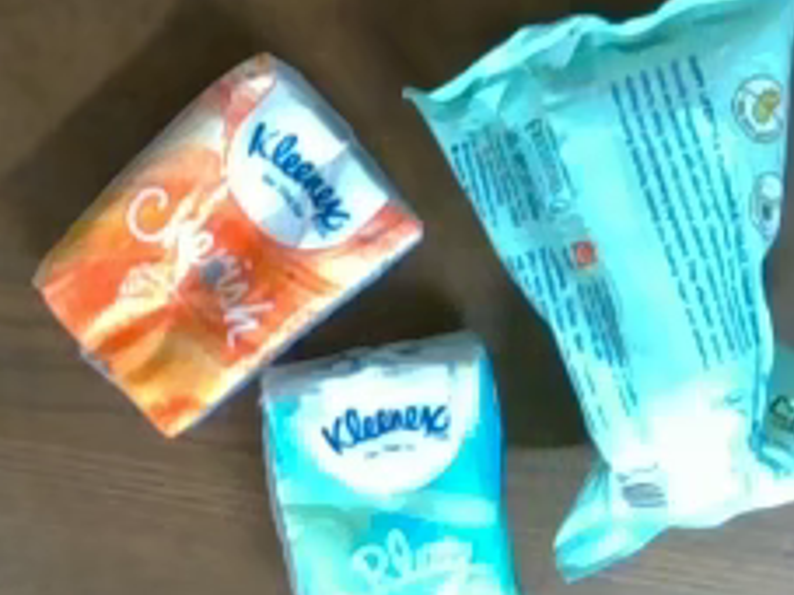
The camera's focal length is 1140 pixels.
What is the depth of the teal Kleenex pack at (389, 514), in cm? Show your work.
Physical size ≈ 5.0 cm
Opposite edges: (280, 531), (498, 498)
Size in the image = sqrt((498 - 280)^2 + (531 - 498)^2) = 220 px
Distance = focal length * physical size / size in the image = 1140 * 5.0 / 220 = 25.9 cm
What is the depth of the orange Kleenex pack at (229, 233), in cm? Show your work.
Physical size ≈ 7.7 cm
Opposite edges: (86, 350), (352, 134)
Size in the image = sqrt((352 - 86)^2 + (350 - 134)^2) = 343 px
Distance = focal length * physical size / size in the image = 1140 * 7.7 / 343 = 25.6 cm
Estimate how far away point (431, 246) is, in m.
0.273
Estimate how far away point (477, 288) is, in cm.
27.4
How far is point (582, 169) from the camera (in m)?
0.216
